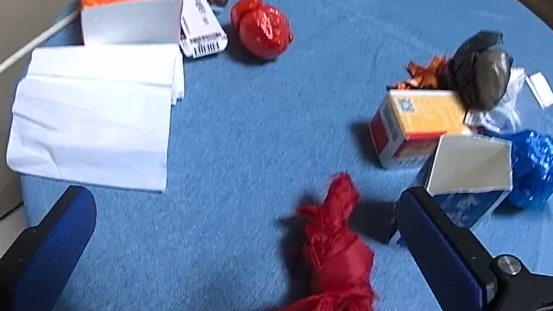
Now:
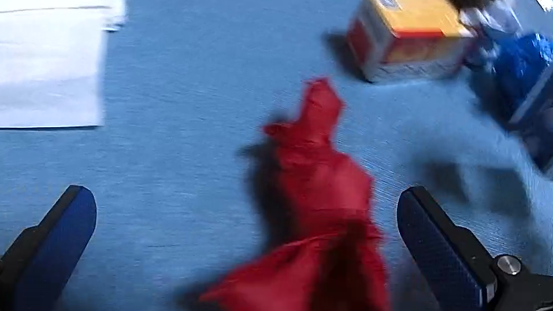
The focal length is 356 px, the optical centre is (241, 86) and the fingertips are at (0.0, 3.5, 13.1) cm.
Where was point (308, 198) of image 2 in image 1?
[325, 265]
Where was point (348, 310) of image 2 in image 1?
out of view
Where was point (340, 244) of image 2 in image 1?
[345, 299]
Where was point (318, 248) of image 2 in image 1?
[328, 301]
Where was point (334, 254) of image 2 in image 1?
[340, 306]
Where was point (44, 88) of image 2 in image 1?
[116, 154]
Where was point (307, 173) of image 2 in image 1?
[326, 247]
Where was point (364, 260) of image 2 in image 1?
out of view
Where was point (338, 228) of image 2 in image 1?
[345, 288]
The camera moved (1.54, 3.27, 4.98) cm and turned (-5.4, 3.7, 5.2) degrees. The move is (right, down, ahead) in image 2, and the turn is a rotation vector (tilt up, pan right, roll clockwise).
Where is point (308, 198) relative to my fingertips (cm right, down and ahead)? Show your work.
Match in image 1: (325, 265)
Lens distortion: too large to triangulate
Estimated depth ≈ 13.4 cm
Right of the camera ≈ 2.6 cm
Down from the camera ≈ 4.4 cm
Offset = (right, down, depth) - fingertips = (2.6, 4.4, 13.4) - (0.0, 3.5, 13.1) = (2.6, 0.9, 0.3) cm
Is that point where the fingertips would close? maybe
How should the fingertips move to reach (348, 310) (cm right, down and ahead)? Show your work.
Match in image 1: out of view, so can't triangulate
Estimated depth ≈ 11.1 cm
Right of the camera ≈ 4.0 cm
Down from the camera ≈ 8.5 cm
Offset = (right, down, depth) - fingertips = (4.0, 8.5, 11.1) - (0.0, 3.5, 13.1) = (4.0, 5.0, -2.0) cm
Is that point where the fingertips would close? no
